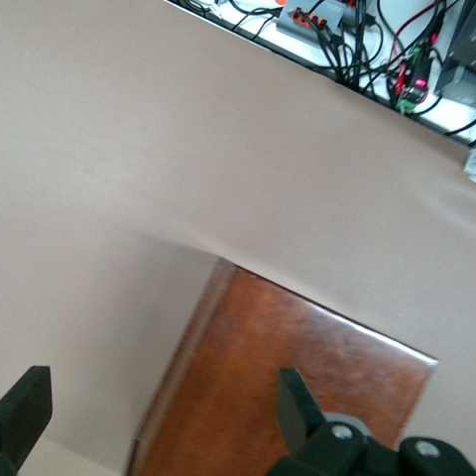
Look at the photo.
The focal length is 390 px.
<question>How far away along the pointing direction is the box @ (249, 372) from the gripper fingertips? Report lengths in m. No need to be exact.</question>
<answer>0.26</answer>
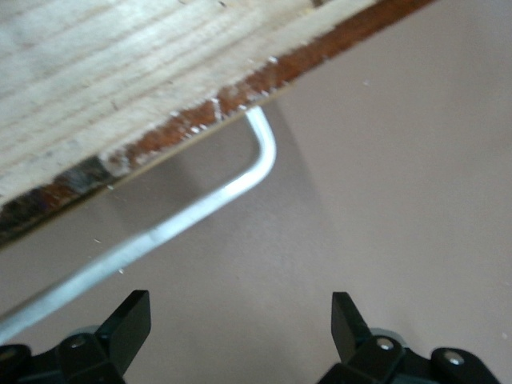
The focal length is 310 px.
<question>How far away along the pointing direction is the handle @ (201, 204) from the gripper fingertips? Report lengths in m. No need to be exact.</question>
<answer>0.12</answer>
